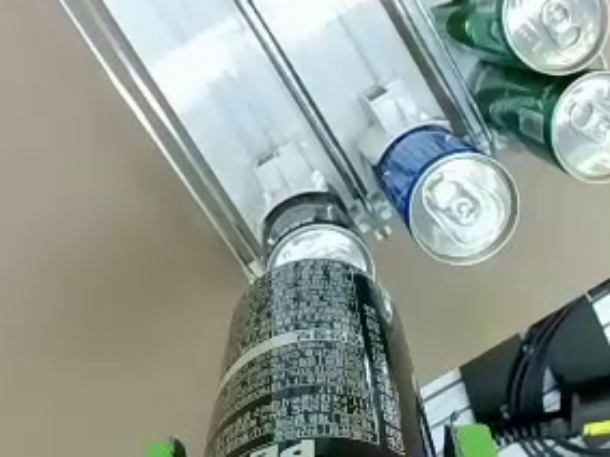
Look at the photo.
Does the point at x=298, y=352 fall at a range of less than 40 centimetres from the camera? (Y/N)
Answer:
Y
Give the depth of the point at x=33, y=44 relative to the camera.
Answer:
44.5 centimetres or so.
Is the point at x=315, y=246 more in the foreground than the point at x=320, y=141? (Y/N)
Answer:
Y
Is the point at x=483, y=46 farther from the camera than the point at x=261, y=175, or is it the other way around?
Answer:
The point at x=261, y=175, it's more distant.
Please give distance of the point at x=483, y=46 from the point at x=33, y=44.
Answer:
It's about 26.3 centimetres.
